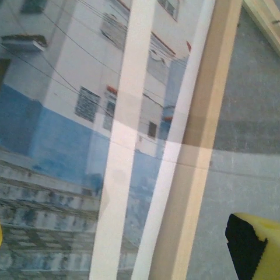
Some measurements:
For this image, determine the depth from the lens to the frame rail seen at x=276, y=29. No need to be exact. 306 mm
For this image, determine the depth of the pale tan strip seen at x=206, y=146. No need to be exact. 204 mm
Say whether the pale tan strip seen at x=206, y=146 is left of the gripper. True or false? False
